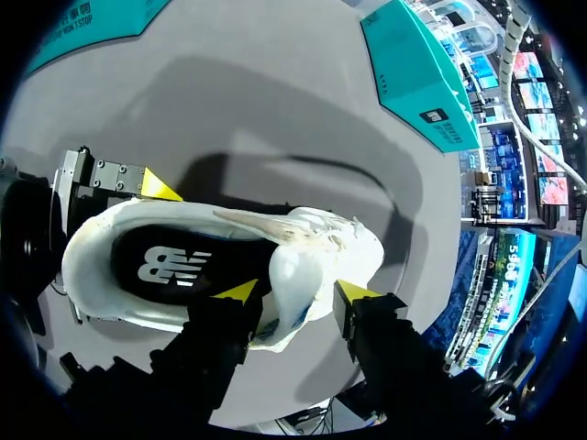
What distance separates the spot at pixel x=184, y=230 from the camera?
12.9 centimetres

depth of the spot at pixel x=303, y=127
22.3 centimetres

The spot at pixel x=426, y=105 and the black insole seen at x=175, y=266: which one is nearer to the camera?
the black insole seen at x=175, y=266

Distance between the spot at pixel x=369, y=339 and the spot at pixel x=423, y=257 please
43.5 centimetres

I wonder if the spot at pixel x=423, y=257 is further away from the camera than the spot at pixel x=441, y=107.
yes

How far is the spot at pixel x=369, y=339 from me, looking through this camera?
6.2 centimetres

